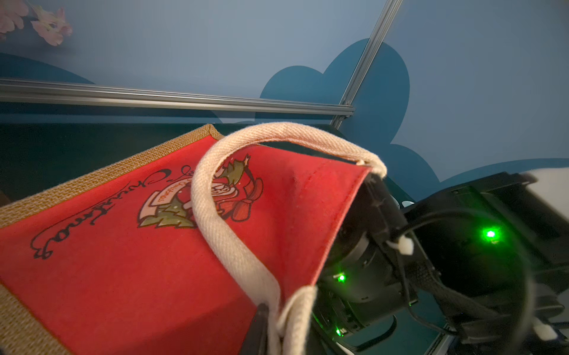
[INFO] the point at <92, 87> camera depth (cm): 40.7
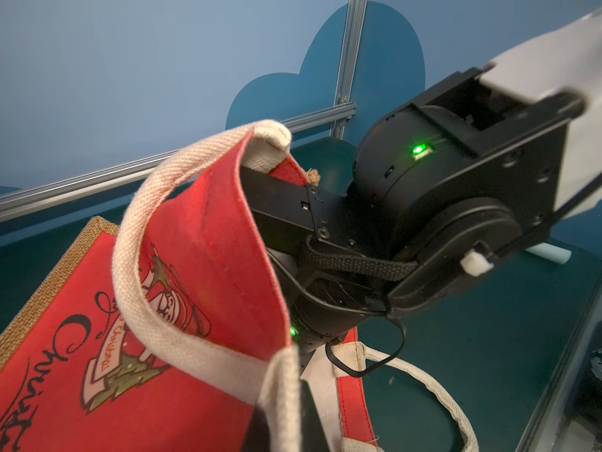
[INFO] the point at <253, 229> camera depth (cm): 8.8
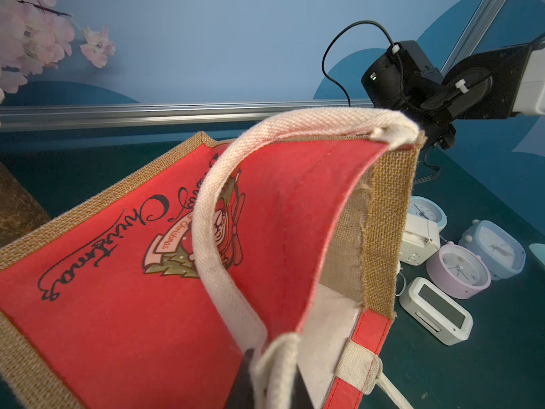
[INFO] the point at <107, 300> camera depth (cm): 15.6
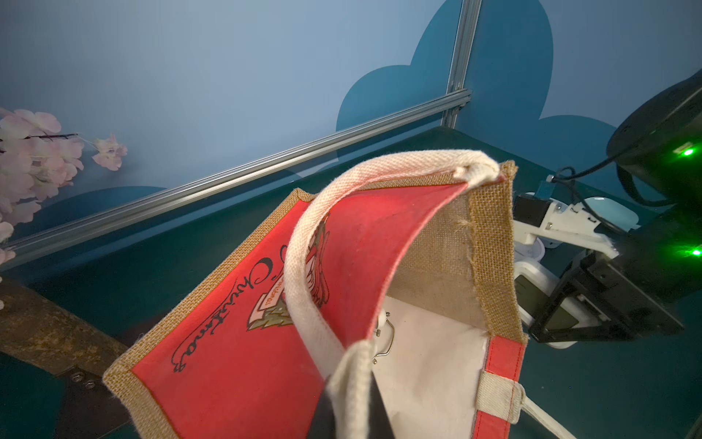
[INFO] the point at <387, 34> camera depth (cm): 54.9
